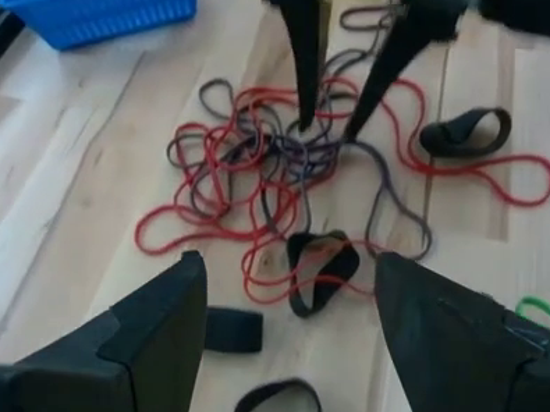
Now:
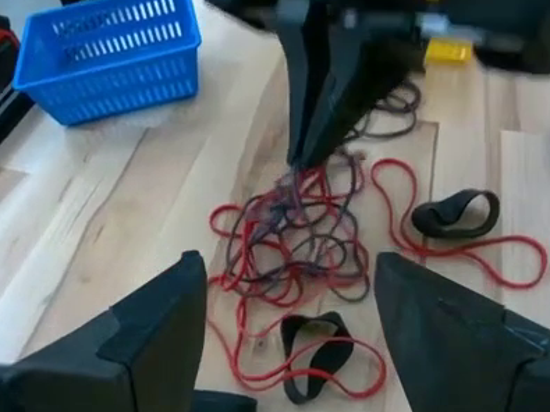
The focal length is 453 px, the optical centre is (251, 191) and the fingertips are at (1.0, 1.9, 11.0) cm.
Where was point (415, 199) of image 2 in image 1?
[423, 119]
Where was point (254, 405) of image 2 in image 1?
[260, 319]
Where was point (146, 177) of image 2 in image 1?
[145, 102]
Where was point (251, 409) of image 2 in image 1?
[258, 323]
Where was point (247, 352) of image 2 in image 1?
[252, 270]
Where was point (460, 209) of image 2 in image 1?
[469, 128]
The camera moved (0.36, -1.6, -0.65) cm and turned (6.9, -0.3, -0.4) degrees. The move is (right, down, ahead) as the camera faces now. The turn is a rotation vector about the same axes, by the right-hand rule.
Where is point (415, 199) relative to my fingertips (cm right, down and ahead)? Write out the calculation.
Match in image 1: (423, 119)
Lens distortion: small
Corrected for the turn = (423, 119) rotated by (-6.9, 0.3, 0.4) degrees = (424, 175)
Disparity in y = 175 - 199 = -24 px
Pixels from centre = 175 - 191 = -16 px
Depth = (focal length × move down - pixels from centre × move ahead) / disparity = (453 × (-1.6) - (-16) × (-0.65)) / (-24) = (-724.8 - 10.4) / (-24) = -735.2 / (-24) = 30.6 cm
Right of the camera = (x - centre x) × depth / focal length = (415 - 251) × 30.6 / 453 = 11.1 cm
Down from the camera = (y - centre y) × depth / focal length = (199 - 191) × 30.6 / 453 = 0.5 cm
Offset = (right, down, depth) - fingertips = (11.1, 0.5, 30.6) - (1.0, 1.9, 11.0) = (10.1, -1.4, 19.6) cm
Would the fingertips close on that exact spot? no
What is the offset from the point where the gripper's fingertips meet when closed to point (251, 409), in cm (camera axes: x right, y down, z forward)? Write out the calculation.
Match in image 1: (258, 323)
Lens distortion: small, but there's too little parallax to triangulate reliably
Depth by eye ≈ 22.6 cm
Right of the camera = (x - centre x) × depth / focal length = (251 - 251) × 22.6 / 453 = 0.0 cm
Down from the camera = (y - centre y) × depth / focal length = (409 - 191) × 22.6 / 453 = 10.9 cm
Offset = (right, down, depth) - fingertips = (0.0, 10.9, 22.6) - (1.0, 1.9, 11.0) = (-1.0, 9.0, 11.6) cm
Would the fingertips close on that exact spot? no
